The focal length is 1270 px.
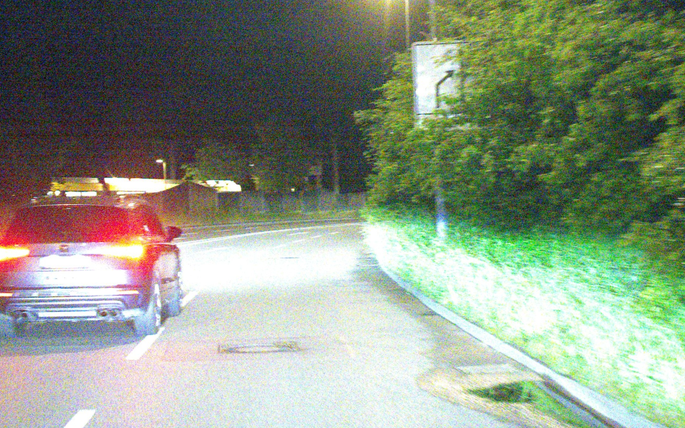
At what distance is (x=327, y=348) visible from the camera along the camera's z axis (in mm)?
12888

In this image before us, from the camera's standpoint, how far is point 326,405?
9.45m

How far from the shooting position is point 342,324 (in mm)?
15419

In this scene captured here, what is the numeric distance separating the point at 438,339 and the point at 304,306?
494 cm

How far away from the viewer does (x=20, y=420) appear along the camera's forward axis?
8.85 meters

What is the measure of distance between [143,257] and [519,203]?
5602 millimetres

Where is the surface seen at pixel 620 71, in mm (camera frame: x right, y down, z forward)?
(2829, -1437, 12900)

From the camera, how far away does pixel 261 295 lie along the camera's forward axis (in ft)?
67.0

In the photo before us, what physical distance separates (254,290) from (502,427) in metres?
13.4

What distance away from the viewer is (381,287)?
71.9 ft

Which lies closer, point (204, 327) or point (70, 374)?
point (70, 374)

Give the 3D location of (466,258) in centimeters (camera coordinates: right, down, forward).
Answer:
(168, 60, 1718)

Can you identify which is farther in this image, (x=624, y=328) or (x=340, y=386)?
(x=624, y=328)

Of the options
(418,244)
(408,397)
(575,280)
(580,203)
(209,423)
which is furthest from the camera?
(418,244)

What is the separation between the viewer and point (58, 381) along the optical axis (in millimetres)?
10879

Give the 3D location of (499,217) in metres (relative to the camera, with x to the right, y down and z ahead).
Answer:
(2.15, 0.04, 17.38)

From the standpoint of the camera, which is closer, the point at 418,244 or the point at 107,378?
the point at 107,378

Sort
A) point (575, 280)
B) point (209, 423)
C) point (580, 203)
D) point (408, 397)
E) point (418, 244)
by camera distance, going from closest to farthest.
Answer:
point (209, 423), point (408, 397), point (575, 280), point (580, 203), point (418, 244)

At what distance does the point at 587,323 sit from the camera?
1126 centimetres

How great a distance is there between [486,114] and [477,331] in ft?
15.6

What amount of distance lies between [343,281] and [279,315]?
22.6 feet

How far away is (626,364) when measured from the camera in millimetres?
9321

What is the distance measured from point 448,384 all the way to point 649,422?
9.53ft
